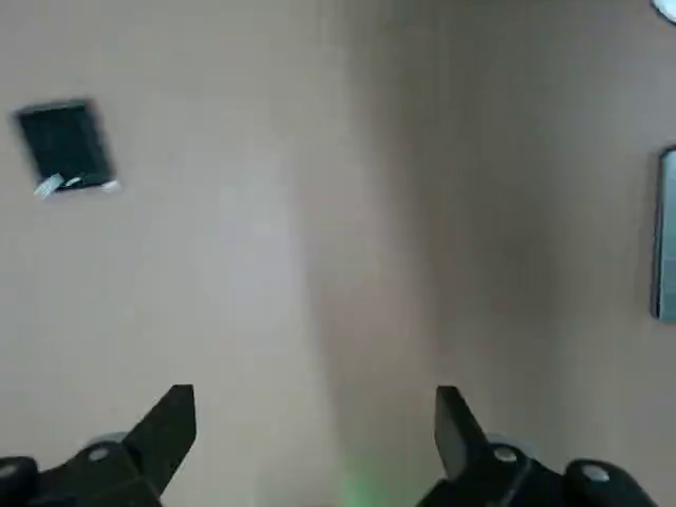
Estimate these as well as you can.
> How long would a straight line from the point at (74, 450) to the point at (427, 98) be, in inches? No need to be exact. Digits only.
25
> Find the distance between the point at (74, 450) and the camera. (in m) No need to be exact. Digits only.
0.55
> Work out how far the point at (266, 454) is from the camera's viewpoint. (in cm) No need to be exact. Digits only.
57
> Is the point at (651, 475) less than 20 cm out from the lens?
No
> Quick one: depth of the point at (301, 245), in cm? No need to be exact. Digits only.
47
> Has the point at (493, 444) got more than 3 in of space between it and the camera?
Yes
